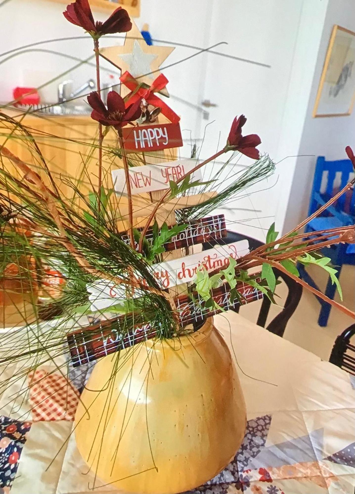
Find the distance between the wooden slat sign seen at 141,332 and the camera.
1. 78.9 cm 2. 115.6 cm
1.
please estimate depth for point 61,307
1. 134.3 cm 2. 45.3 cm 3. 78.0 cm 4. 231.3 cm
3.
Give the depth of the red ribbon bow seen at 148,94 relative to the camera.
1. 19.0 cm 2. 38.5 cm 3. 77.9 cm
3.
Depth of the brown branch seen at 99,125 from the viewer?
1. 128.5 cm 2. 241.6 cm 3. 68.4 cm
3.
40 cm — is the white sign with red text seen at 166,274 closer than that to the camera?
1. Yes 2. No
2.
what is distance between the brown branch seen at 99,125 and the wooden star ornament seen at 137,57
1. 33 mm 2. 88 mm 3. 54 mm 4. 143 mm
4.
